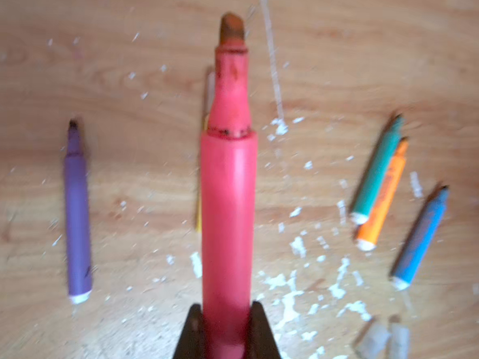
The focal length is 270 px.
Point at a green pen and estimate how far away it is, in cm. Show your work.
Pixel: (388, 144)
Edges: (356, 224), (399, 114)
Size in pixels = sqrt((399 - 356)^2 + (224 - 114)^2) = 118 px
Physical size: about 12.4 cm
Depth = focal length * physical size / size in pixels = 270 * 12.4 / 118 = 28.4 cm
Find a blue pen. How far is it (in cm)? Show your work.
Pixel: (431, 215)
Edges: (396, 289), (445, 185)
Size in pixels = sqrt((445 - 396)^2 + (289 - 185)^2) = 115 px
Physical size: about 12.3 cm
Depth = focal length * physical size / size in pixels = 270 * 12.3 / 115 = 28.9 cm
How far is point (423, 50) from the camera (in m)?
0.325
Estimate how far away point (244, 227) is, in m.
0.072
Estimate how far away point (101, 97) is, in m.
0.221
